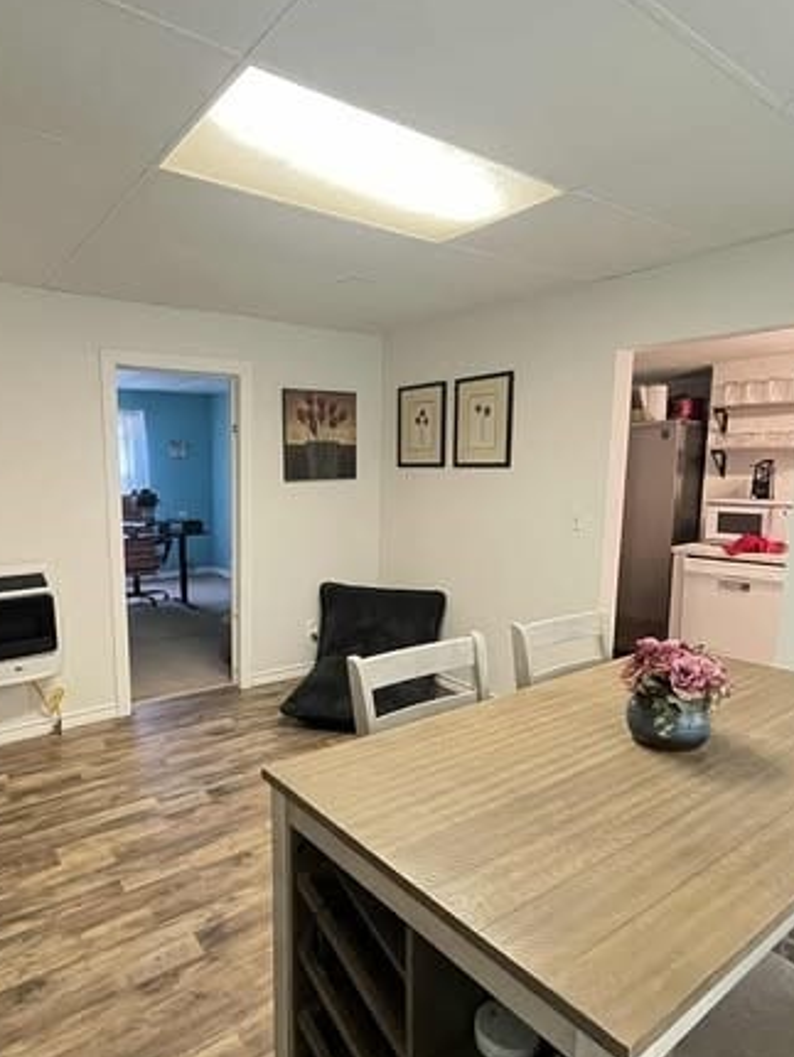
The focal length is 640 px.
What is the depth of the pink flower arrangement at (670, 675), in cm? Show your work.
Endpoints: (626, 663), (729, 682)
Actual size ≈ 23.1 cm
Size in pixels = √((729 − 626)² + (682 − 663)²) = 105 px
Distance = focal length × actual size / size in pixels = 640 × 23.1 / 105 = 140.8 cm
